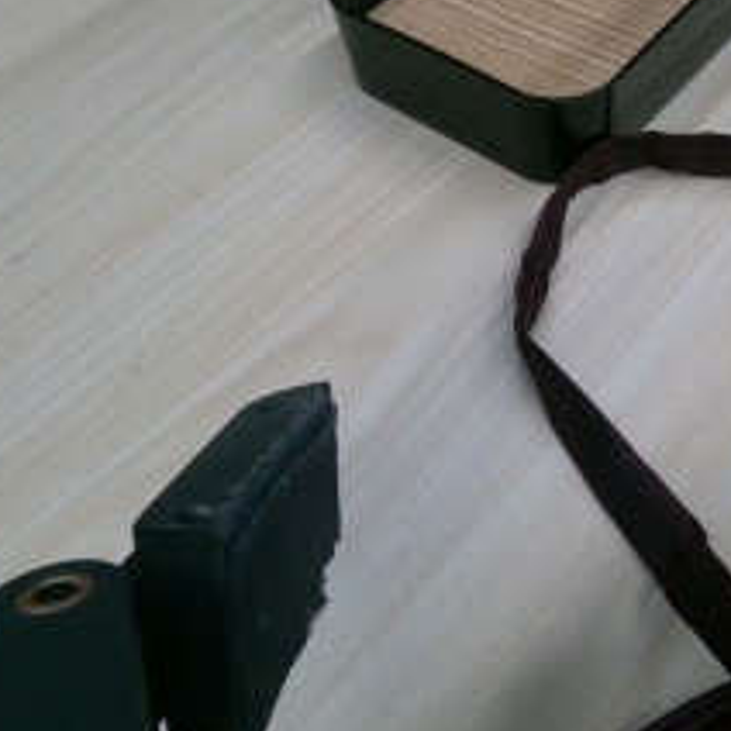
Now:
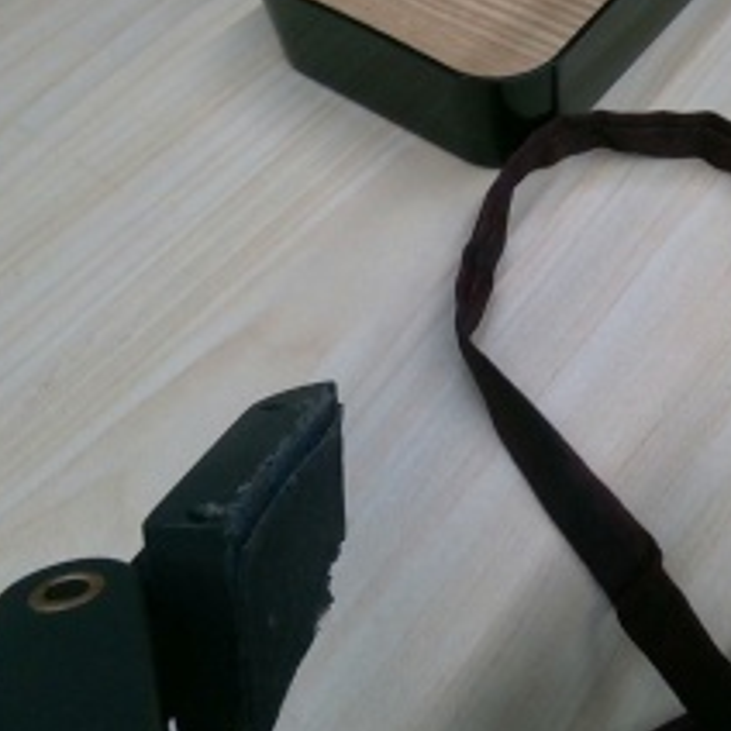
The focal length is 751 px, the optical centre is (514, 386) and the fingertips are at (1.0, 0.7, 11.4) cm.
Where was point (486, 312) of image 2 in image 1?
[542, 314]
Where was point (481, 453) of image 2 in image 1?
[535, 442]
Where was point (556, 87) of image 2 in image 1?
[610, 109]
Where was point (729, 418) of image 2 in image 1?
out of view
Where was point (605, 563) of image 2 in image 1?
[652, 545]
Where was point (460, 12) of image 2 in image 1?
[520, 41]
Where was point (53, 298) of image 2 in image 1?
[141, 293]
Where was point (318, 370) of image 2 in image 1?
[384, 363]
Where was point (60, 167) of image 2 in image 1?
[149, 176]
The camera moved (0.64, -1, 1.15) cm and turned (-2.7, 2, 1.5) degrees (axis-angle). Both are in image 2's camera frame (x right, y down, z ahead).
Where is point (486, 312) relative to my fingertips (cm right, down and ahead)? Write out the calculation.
In image 1: (542, 314)
Lens distortion: small
With the camera's turn undone = (542, 314) rotated by (2.7, -2, -1.5) degrees = (513, 278)
Disparity in y = 278 - 312 = -34 px
Pixels from centre = 278 - 386 = -108 px
Depth = (focal length · move down - pixels from centre · move ahead) / disparity = (751 · (-1) - (-108) · 1.15) / (-34) = (-751 - (-124.2)) / (-34) = -626.8 / (-34) = 18.4 cm
Right of the camera = (x - centre x) · depth / focal length = (486 - 514) · 18.4 / 751 = -0.7 cm
Down from the camera = (y - centre y) · depth / focal length = (312 - 386) · 18.4 / 751 = -1.8 cm
From the fingertips = (right, down, depth) - fingertips = (-0.7, -1.8, 18.4) - (1.0, 0.7, 11.4) = (-1.7, -2.5, 7.0) cm
If I closed now, would that point be between the fingertips? no
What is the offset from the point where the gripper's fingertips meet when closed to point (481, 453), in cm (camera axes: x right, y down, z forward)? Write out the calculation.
In image 1: (535, 442)
Lens distortion: small
With the camera's turn undone = (535, 442) rotated by (2.7, -2, -1.5) degrees = (510, 406)
Disparity in y = 406 - 453 = -47 px
Pixels from centre = 406 - 386 = 20 px
Depth = (focal length · move down - pixels from centre · move ahead) / disparity = (751 · (-1) - 20 · 1.15) / (-47) = (-751 - 23) / (-47) = -774 / (-47) = 16.5 cm
Right of the camera = (x - centre x) · depth / focal length = (481 - 514) · 16.5 / 751 = -0.7 cm
Down from the camera = (y - centre y) · depth / focal length = (453 - 386) · 16.5 / 751 = 1.5 cm
From the fingertips = (right, down, depth) - fingertips = (-0.7, 1.5, 16.5) - (1.0, 0.7, 11.4) = (-1.7, 0.8, 5.1) cm
If I closed now, would that point be between the fingertips? no
